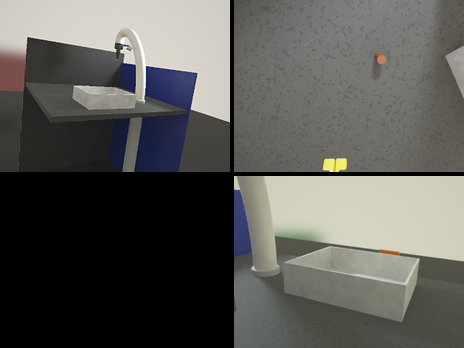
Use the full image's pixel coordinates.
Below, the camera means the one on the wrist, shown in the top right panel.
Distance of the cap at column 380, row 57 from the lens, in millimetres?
354 mm
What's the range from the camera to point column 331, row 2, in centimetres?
35.0 cm
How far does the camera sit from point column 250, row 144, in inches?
17.2 in
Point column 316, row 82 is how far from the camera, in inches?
15.6 in
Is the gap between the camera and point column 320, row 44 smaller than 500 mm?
yep
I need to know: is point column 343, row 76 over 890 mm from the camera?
nope
